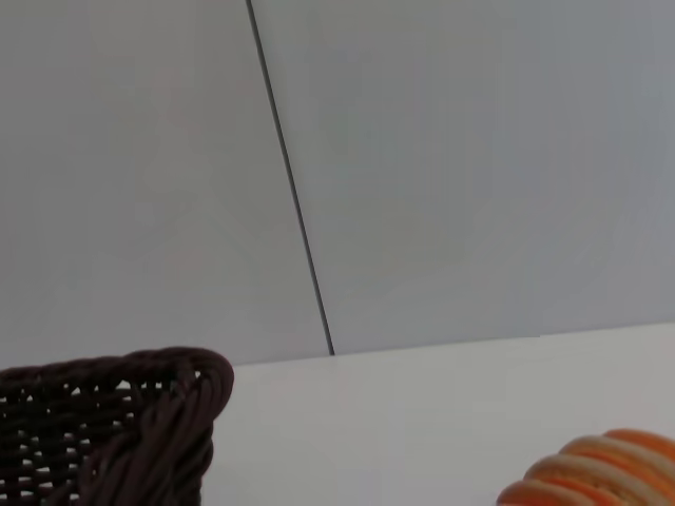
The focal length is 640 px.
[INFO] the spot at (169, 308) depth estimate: 22.1 inches
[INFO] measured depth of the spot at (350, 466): 16.2 inches
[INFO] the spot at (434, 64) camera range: 17.4 inches
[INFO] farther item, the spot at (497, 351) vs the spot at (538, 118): the spot at (497, 351)
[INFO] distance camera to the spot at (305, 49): 17.6 inches
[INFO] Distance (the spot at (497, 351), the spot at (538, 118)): 7.3 inches
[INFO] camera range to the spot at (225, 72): 18.2 inches
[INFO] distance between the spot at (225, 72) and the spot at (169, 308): 8.5 inches
